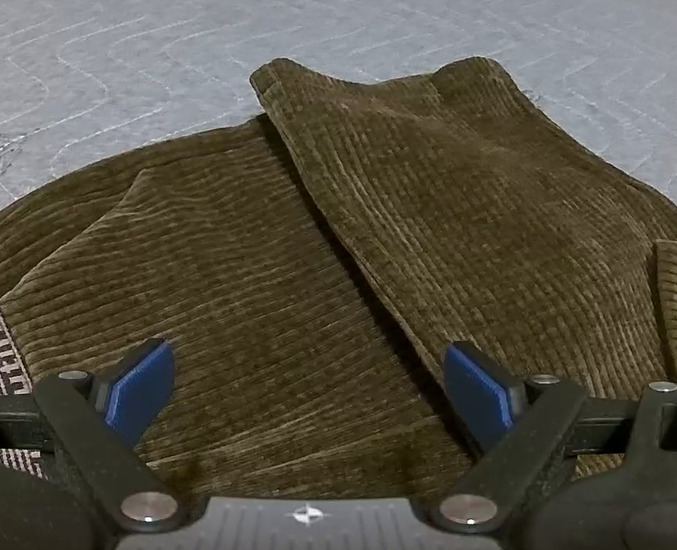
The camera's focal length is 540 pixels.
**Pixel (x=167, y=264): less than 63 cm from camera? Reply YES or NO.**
YES.

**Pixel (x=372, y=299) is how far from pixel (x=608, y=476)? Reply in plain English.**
Measured point to point, pixel (x=608, y=476) and pixel (x=372, y=299) are 214 mm apart.

